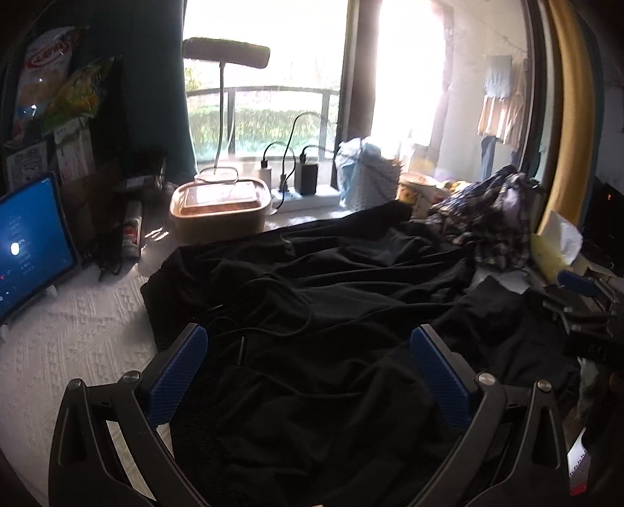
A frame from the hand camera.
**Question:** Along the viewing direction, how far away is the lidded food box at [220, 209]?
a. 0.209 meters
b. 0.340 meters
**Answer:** b. 0.340 meters

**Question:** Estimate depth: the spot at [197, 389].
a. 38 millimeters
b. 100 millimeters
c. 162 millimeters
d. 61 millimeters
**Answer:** c. 162 millimeters

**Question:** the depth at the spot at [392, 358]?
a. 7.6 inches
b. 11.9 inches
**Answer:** a. 7.6 inches

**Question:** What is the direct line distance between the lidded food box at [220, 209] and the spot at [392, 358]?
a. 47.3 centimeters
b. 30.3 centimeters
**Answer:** b. 30.3 centimeters

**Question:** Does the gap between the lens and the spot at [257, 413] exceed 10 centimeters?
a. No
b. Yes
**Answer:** b. Yes

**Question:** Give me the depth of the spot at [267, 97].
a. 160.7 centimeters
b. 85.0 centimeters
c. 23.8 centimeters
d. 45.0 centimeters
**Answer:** d. 45.0 centimeters

